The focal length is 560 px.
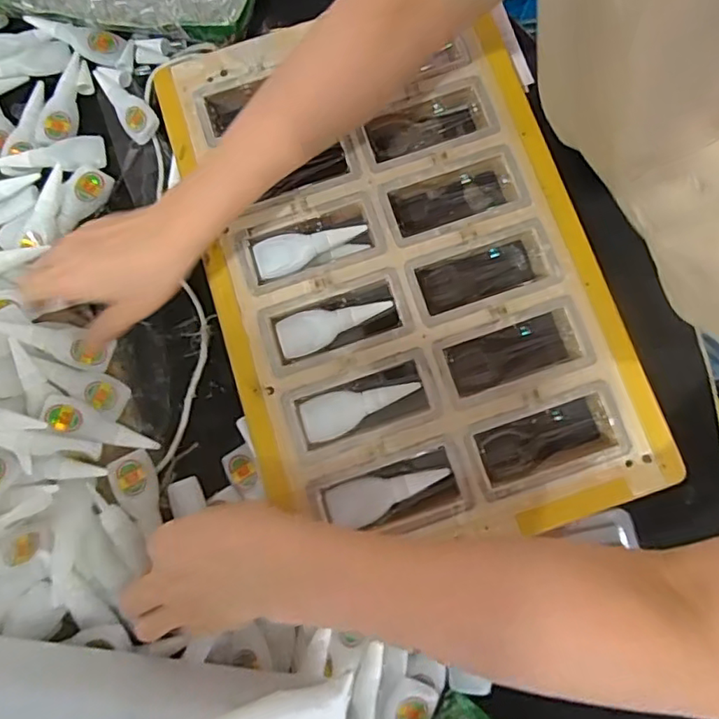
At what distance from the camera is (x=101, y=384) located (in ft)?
1.439

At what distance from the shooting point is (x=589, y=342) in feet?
1.308

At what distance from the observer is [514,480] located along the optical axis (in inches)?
15.89

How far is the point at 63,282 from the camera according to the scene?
351mm

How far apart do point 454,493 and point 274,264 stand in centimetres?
20.5

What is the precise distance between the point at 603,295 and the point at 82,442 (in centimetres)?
38.7

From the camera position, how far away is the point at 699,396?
1.432 ft

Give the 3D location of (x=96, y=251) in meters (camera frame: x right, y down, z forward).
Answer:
(-0.165, -0.071, 0.349)

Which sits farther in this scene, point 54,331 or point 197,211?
point 54,331

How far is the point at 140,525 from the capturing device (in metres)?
0.429

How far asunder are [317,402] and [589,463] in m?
0.190

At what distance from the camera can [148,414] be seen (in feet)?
1.464

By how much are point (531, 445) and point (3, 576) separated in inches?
14.50

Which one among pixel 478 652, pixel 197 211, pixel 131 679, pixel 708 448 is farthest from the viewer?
pixel 708 448

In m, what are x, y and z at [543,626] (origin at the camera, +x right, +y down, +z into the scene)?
(0.086, 0.118, 0.290)

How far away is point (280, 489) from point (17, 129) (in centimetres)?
35.6

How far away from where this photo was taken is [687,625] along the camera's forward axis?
0.267 metres

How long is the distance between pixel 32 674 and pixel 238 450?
167 millimetres

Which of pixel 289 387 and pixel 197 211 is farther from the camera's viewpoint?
pixel 289 387

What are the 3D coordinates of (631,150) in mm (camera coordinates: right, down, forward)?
(132, -102, 254)

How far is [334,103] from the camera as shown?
32.6cm

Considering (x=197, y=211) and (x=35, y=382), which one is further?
(x=35, y=382)

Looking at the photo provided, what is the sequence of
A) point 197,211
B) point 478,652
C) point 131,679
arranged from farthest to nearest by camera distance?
point 131,679
point 197,211
point 478,652
